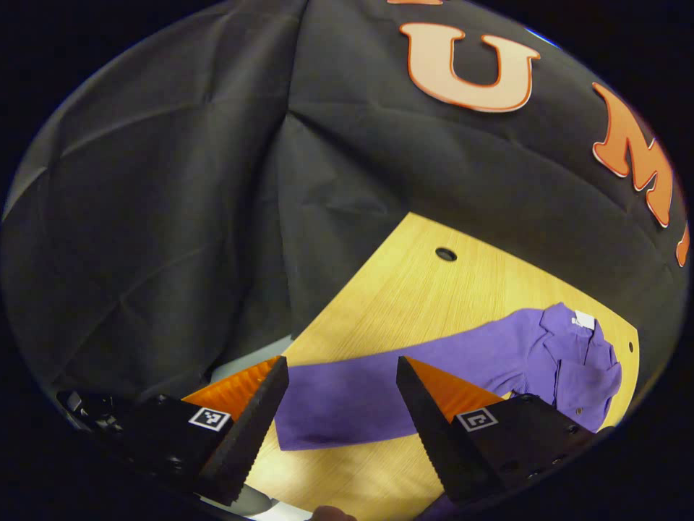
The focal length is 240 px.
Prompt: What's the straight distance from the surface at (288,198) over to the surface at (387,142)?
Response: 17.8 centimeters

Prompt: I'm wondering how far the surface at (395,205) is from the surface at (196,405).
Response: 31.3 centimeters

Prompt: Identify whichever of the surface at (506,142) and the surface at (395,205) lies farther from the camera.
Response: the surface at (395,205)

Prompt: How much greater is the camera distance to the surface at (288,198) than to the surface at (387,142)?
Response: 10.3 centimeters

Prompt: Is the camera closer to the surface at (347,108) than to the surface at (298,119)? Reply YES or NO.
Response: YES

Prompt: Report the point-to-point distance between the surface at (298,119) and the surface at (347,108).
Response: 7.8 centimeters

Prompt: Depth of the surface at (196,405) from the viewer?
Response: 6.5 centimeters

